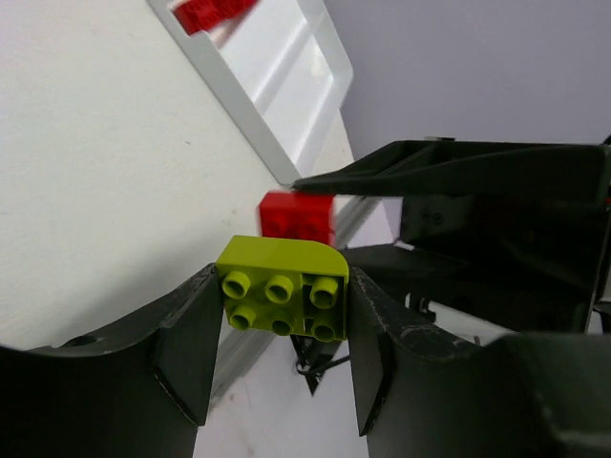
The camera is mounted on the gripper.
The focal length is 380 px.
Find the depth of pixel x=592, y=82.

It's about 0.523 m away.

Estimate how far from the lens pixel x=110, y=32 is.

Maybe 0.305 m.

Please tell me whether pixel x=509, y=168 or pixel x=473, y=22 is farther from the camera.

That would be pixel x=473, y=22.

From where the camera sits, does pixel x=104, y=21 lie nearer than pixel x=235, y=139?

Yes.

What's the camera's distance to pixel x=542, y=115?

0.567 m from the camera.

